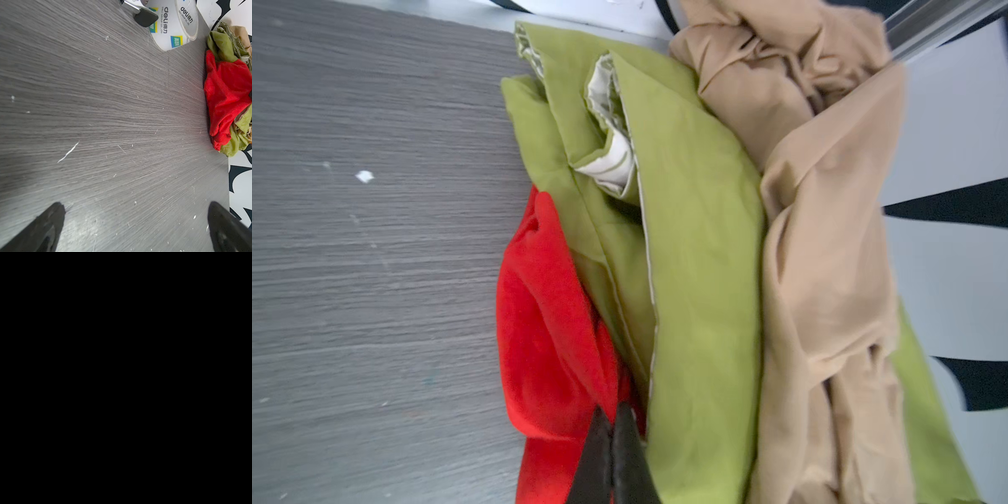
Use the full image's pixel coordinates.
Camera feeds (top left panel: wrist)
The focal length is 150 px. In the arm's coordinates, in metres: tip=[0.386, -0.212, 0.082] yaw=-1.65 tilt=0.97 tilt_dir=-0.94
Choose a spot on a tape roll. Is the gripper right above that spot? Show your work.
Tape roll: at (169, 30)
Where the gripper would land: (78, 191)
Gap right in the picture ≈ 0.118 m
Gap up in the picture ≈ 0.198 m
Picture right, in the arm's axes = (cos(yaw), sin(yaw)) = (cos(-1.65), sin(-1.65)) = (-0.079, -0.997)
Picture up, in the arm's axes = (-sin(yaw), cos(yaw)) = (0.997, -0.079)
Move = gap right * picture right + gap up * picture up = 0.118 * (-0.079, -0.997) + 0.198 * (0.997, -0.079) = (0.188, -0.133) m
Goal = tip + move = (0.386, -0.212) + (0.188, -0.133) = (0.574, -0.345) m
Length of the move = sqrt(0.188^2 + (-0.133)^2) = 0.230 m
Lined up (within 0.02 m)? 0.230 >= 0.02, so no
